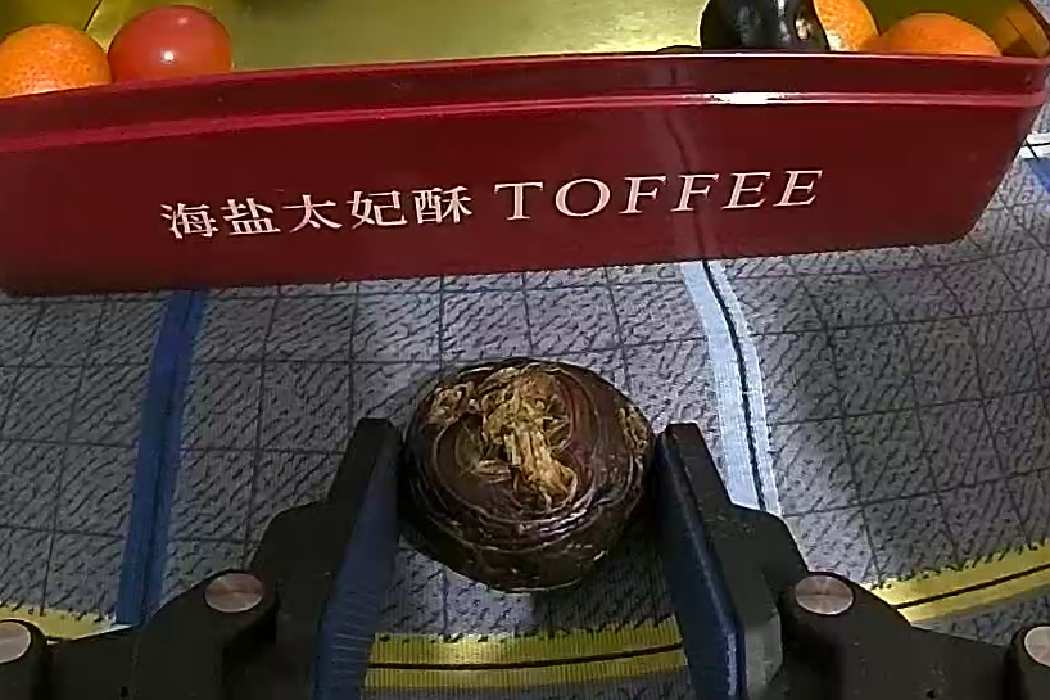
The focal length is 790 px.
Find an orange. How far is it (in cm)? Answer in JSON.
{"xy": [45, 55], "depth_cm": 13.8}
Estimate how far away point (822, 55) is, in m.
0.12
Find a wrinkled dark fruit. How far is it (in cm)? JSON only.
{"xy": [523, 456], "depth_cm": 10.3}
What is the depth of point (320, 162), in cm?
12.6
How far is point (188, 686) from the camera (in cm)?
6.0
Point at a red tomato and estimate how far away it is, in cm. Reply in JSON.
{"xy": [167, 39], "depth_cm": 16.1}
